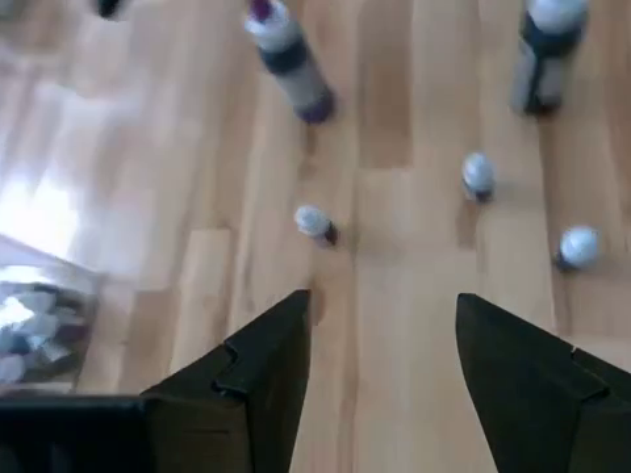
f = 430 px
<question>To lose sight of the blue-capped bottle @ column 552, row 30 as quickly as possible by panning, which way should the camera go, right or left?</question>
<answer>Left</answer>
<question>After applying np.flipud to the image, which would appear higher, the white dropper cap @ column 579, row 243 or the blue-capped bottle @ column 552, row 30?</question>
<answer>The white dropper cap</answer>
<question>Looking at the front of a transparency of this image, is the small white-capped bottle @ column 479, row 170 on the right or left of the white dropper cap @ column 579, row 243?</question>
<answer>Left</answer>
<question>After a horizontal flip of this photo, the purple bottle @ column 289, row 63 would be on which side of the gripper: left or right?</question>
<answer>Right</answer>
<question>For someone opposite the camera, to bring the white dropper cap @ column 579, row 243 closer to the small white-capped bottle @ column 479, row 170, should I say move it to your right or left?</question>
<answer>Right</answer>
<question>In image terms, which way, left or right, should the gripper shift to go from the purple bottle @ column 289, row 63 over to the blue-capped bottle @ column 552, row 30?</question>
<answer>Right</answer>
